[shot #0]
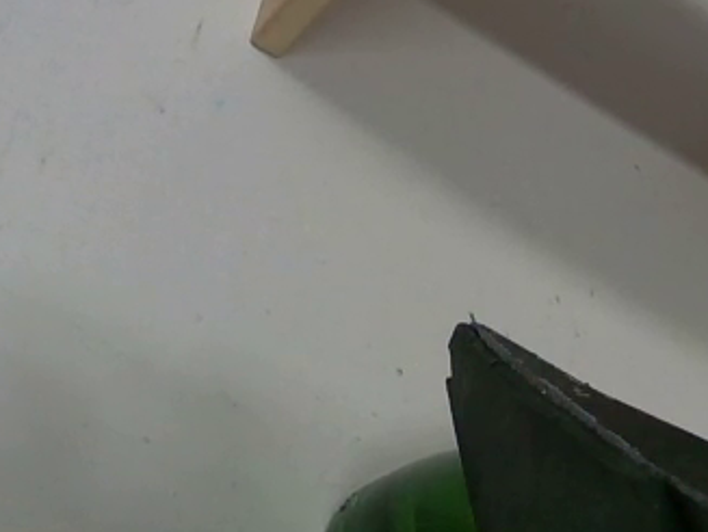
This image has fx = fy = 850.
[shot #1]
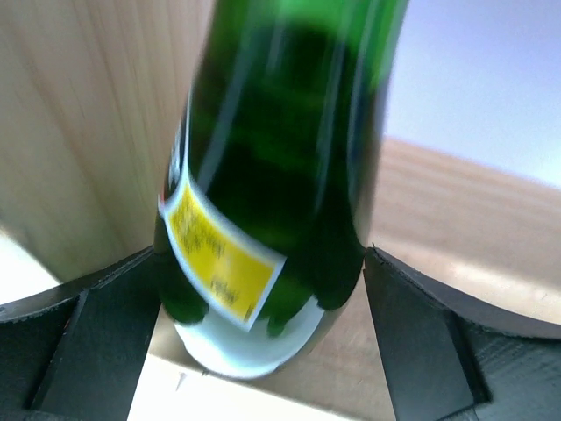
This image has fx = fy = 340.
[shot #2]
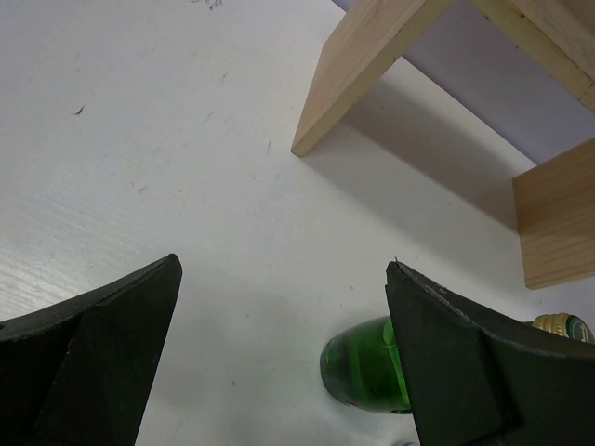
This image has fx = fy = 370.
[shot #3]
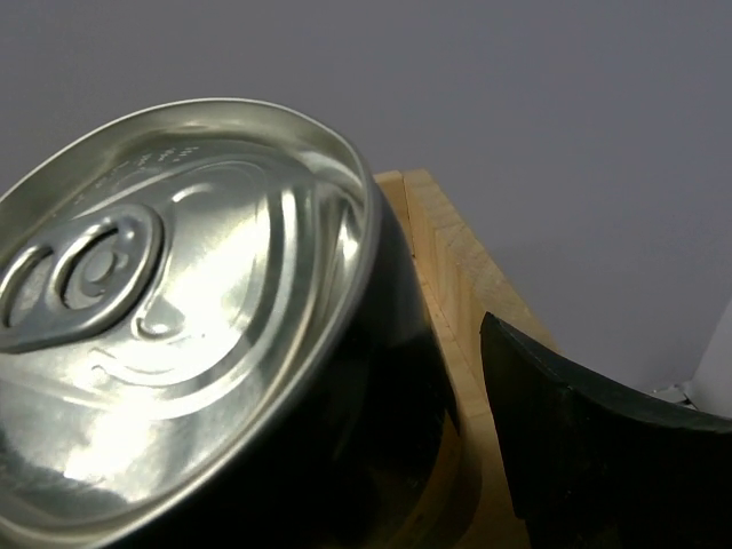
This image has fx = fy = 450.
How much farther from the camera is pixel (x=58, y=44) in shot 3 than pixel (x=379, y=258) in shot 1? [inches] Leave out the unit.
5.8
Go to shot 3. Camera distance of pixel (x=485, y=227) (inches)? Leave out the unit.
16.3
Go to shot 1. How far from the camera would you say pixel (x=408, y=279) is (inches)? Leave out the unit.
4.1
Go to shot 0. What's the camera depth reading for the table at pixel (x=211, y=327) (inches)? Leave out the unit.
12.0
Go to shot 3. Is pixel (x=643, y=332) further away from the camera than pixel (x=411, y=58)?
yes
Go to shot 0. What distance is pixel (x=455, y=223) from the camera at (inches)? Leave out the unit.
15.5
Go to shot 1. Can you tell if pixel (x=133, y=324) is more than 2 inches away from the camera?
yes
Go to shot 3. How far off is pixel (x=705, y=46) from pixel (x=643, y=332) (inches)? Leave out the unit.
13.5
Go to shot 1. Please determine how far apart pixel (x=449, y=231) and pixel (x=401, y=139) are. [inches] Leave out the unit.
3.3
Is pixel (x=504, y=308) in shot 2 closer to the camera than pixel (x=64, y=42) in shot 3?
no
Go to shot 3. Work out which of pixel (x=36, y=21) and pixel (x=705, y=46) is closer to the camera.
pixel (x=36, y=21)
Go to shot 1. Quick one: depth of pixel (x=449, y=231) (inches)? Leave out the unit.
8.9
